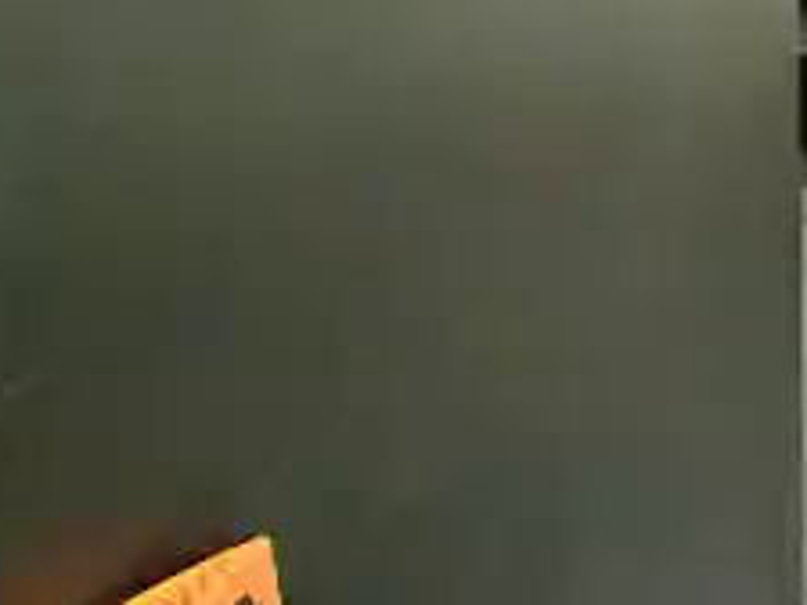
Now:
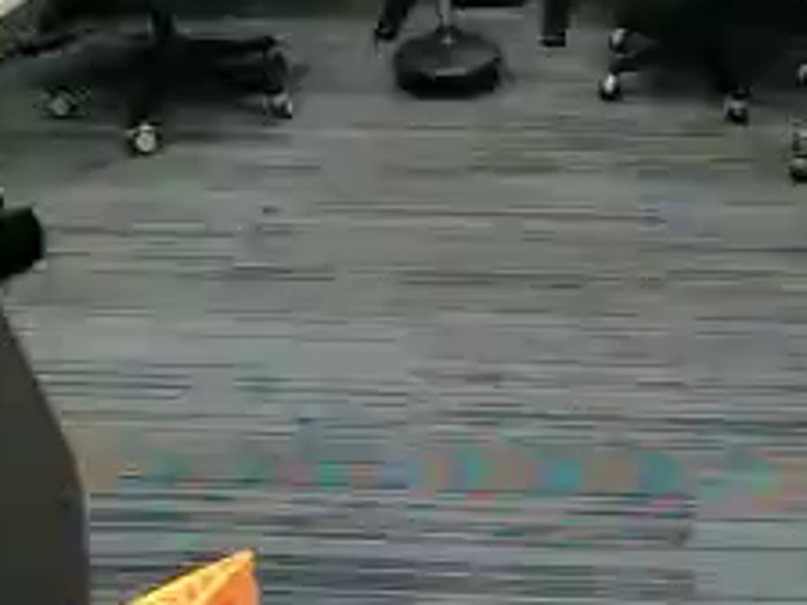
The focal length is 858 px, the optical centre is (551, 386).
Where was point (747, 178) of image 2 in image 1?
out of view
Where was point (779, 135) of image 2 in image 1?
out of view
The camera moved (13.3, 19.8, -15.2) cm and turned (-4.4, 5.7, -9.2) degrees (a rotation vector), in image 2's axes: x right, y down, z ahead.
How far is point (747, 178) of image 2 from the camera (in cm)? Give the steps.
Same point in image 1: out of view, so can't triangulate
Depth ≈ 209.5 cm
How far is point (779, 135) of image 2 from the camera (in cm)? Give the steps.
Same point in image 1: out of view, so can't triangulate
Depth ≈ 228.0 cm
